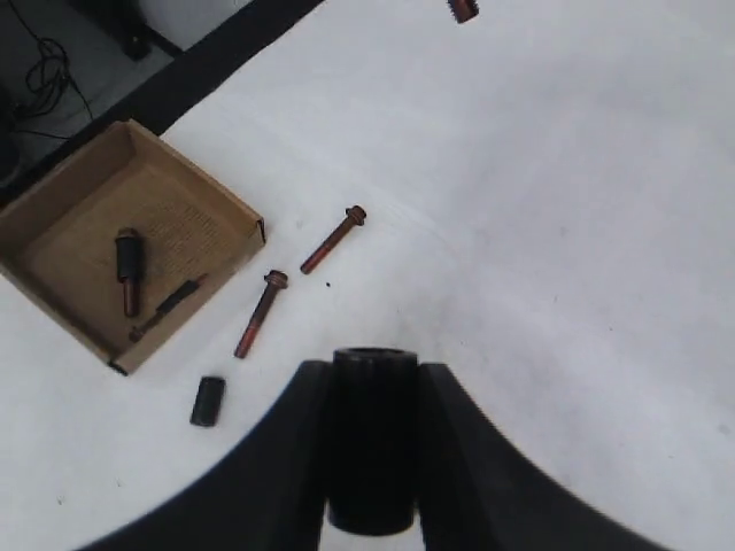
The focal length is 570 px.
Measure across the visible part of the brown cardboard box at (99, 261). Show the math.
Actual span ≈ 15.3 cm
Edges: (46, 313), (196, 166)
Span in the image = √((196 − 46)² + (313 − 166)²) = 210 px
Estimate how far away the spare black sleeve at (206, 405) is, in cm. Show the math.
Actual span ≈ 3.4 cm
Edges: (202, 426), (214, 377)
Span in the image = √((214 − 202)² + (426 − 377)²) = 50 px
Distance from the camera = focal length × actual span / span in the image = 570 × 3.4 / 50 = 38.8 cm
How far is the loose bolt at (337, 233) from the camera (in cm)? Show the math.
Actual span ≈ 7.3 cm
Edges: (300, 270), (362, 209)
Span in the image = √((362 − 300)² + (270 − 209)²) = 87 px
Distance from the camera = focal length × actual span / span in the image = 570 × 7.3 / 87 = 47.8 cm
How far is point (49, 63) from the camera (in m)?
1.47
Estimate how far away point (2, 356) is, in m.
0.43
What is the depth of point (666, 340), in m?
0.45
